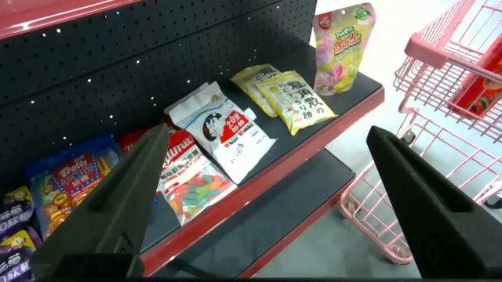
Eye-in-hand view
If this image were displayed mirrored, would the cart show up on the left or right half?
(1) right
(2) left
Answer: 2
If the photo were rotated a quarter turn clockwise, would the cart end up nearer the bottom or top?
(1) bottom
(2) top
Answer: 1
